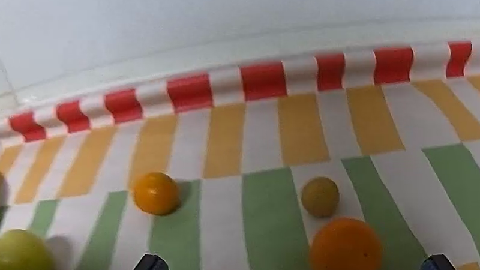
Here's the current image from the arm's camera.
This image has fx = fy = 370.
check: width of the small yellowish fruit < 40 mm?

yes

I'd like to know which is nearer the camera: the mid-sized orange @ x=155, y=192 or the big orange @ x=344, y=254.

big orange

